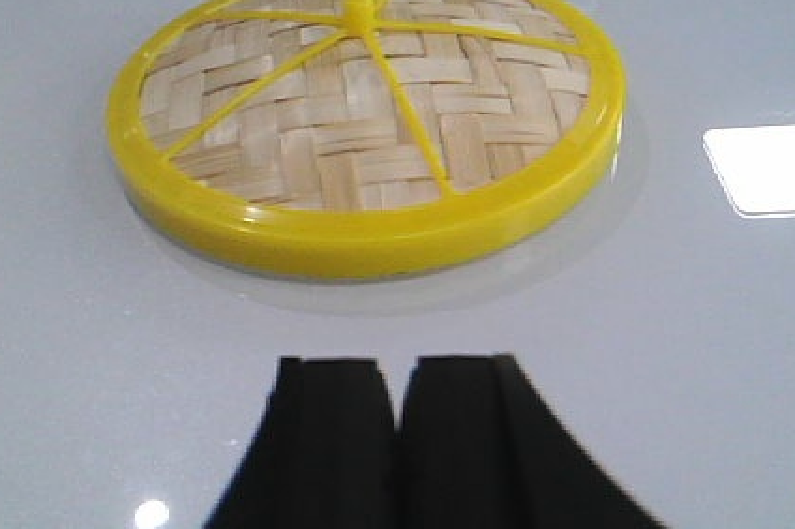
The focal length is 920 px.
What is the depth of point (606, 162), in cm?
35.9
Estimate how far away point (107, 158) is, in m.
0.397
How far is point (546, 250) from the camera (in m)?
0.338
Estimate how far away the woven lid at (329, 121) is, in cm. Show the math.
Actual size ≈ 21.0 cm
Edges: (107, 121), (623, 121)
Apparent size = 623 − 107 = 516 px
Distance from the camera = focal length × actual size ÷ apparent size = 920 × 21.0 ÷ 516 = 37.4 cm
